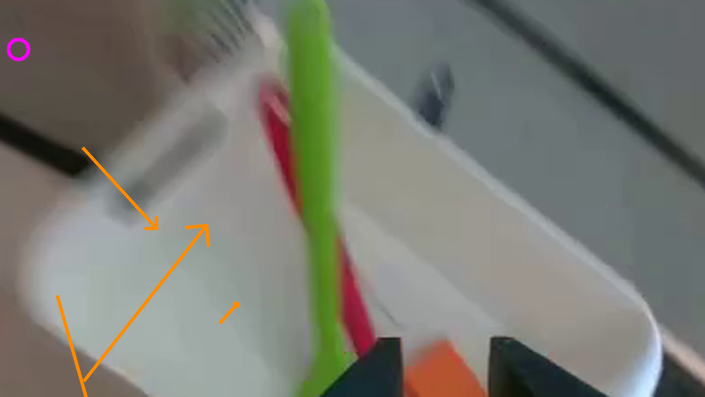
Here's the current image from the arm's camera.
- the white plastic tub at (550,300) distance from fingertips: 0.149 meters
